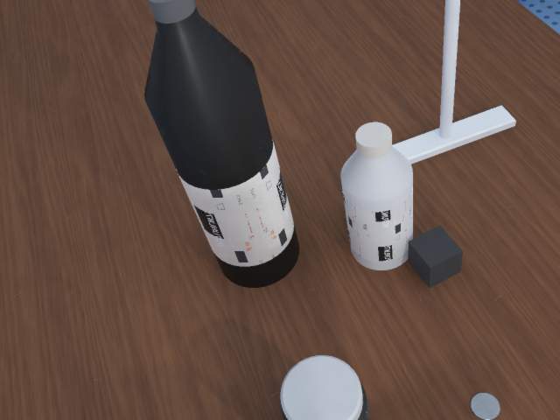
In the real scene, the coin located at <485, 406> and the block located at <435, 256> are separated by five inches, point to point.
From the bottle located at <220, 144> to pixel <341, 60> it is sixteen inches.
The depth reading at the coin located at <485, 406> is twenty inches.
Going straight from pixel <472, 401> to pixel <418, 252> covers five inches.
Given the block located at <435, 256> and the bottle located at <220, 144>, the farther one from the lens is the block.
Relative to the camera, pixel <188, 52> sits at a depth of sixteen inches.
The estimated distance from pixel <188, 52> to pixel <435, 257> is twelve inches.
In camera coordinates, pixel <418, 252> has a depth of twenty-two inches.
